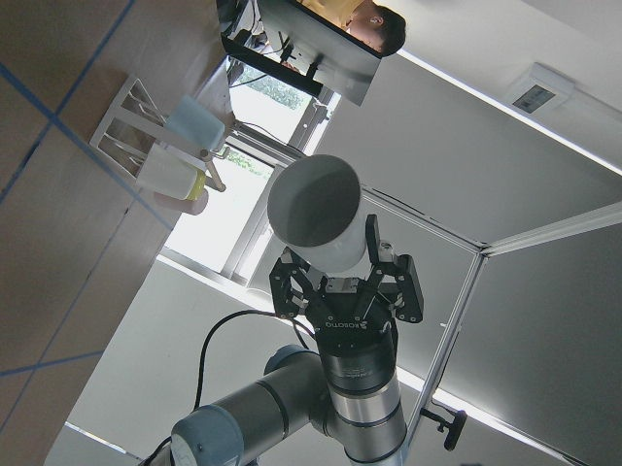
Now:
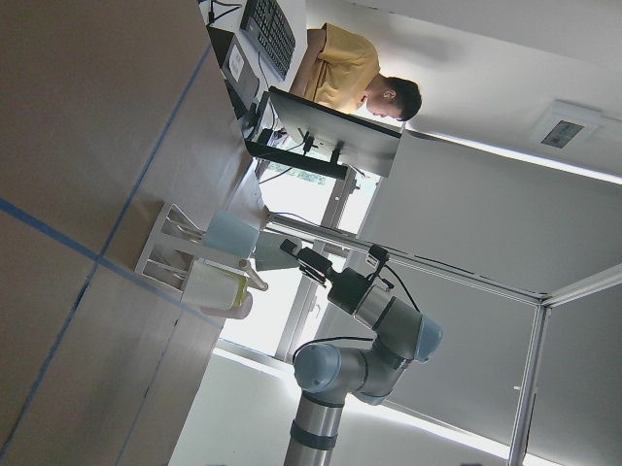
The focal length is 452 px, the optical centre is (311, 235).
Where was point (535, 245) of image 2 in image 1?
[486, 203]
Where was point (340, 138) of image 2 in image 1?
[321, 50]
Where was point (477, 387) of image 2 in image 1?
[407, 325]
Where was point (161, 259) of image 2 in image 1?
[119, 137]
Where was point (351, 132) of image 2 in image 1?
[333, 45]
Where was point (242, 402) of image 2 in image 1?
[182, 310]
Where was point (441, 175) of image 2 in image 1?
[412, 119]
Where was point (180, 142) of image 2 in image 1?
[153, 11]
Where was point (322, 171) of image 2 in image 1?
[296, 83]
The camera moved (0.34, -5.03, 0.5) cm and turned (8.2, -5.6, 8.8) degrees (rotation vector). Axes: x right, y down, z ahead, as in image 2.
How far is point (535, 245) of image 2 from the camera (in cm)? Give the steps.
Same point in image 1: (486, 203)
Lens distortion: small
Without the rotation = (486, 203) rotated by (-8.2, 5.6, -8.8) degrees = (536, 237)
Disparity in y = 237 − 245 = -8 px, too small to triangulate
Depth ≈ 266.5 cm
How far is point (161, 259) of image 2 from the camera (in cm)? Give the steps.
Same point in image 1: (119, 137)
Lens distortion: small
Without the rotation = (119, 137) rotated by (-8.2, 5.6, -8.8) degrees = (165, 231)
Disparity in y = 231 − 259 = -28 px
Pixels from centre = 231 − 235 = -4 px
Depth = (focal length × move down − pixels from centre × move ahead) ÷ disparity = (452 × (-5.03) − (-4) × 0.5) ÷ (-28) = (-2273.56 − (-2)) ÷ (-28) = -2271.56 ÷ (-28) = 81.1 cm
